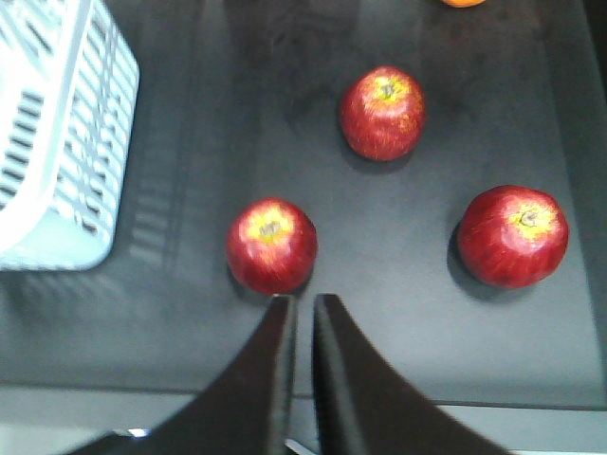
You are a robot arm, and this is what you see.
The sideways correction needed to align the end effector with the basket is 162 mm to the left.
From the lens, the basket is about 333 mm away.
From the hand camera's perspective, the basket is offset from the gripper centerline by 47 mm up.
